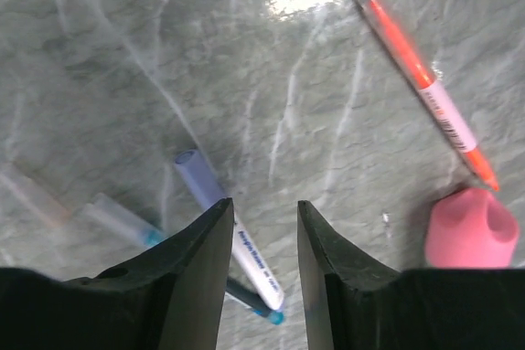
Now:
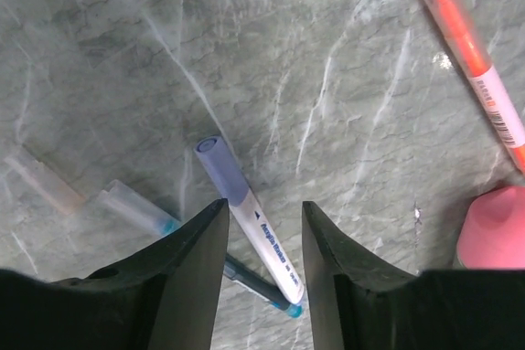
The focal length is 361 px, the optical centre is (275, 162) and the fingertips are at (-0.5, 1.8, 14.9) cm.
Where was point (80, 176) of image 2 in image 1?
[66, 191]
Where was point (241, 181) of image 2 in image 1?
[218, 191]
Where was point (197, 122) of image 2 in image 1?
[175, 137]
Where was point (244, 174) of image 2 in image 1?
[221, 184]
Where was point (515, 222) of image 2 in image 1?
[473, 221]
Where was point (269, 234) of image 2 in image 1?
[247, 241]
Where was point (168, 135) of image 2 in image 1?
[149, 150]
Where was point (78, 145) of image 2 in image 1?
[65, 161]
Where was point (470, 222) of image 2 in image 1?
[434, 224]
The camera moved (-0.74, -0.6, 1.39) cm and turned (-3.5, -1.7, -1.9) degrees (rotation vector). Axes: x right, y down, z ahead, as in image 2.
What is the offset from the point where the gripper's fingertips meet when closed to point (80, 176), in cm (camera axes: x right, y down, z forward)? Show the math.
Same point in image 1: (66, 191)
Lens distortion: small
Without the rotation = (66, 191) rotated by (3.5, 1.7, 1.9) degrees = (80, 162)
Shift in y = 162 − 176 = -14 px
Pixels from centre = 162 − 162 = 0 px
Depth = (focal length × move down − pixels from centre × move ahead) ÷ shift = (361 × (-0.6) − 0 × 1.39) ÷ (-14) = (-216.6 − 0) ÷ (-14) = -216.6 ÷ (-14) = 15.5 cm
Right of the camera = (x − centre x) × depth ÷ focal length = (80 − 275) × 15.5 ÷ 361 = -8.4 cm
Down from the camera = (y − centre y) × depth ÷ focal length = (176 − 162) × 15.5 ÷ 361 = 0.6 cm
Offset = (right, down, depth) − fingertips = (-8.4, 0.6, 15.5) − (-0.5, 1.8, 14.9) = (-7.9, -1.2, 0.6) cm
Would closing now pinch that exact spot? no
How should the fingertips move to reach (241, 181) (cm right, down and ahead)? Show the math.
Same point in image 1: (218, 191)
Lens distortion: small
Without the rotation = (218, 191) rotated by (3.5, 1.7, 1.9) degrees = (229, 167)
Shift in y = 167 − 181 = -14 px
Pixels from centre = 167 − 162 = 5 px
Depth = (focal length × move down − pixels from centre × move ahead) ÷ shift = (361 × (-0.6) − 5 × 1.39) ÷ (-14) = (-216.6 − 6.95) ÷ (-14) = -223.55 ÷ (-14) = 16.0 cm
Right of the camera = (x − centre x) × depth ÷ focal length = (241 − 275) × 16.0 ÷ 361 = -1.5 cm
Down from the camera = (y − centre y) × depth ÷ focal length = (181 − 162) × 16.0 ÷ 361 = 0.8 cm
Offset = (right, down, depth) − fingertips = (-1.5, 0.8, 16.0) − (-0.5, 1.8, 14.9) = (-1.0, -1.0, 1.1) cm
Would closing now pinch that exact spot? maybe
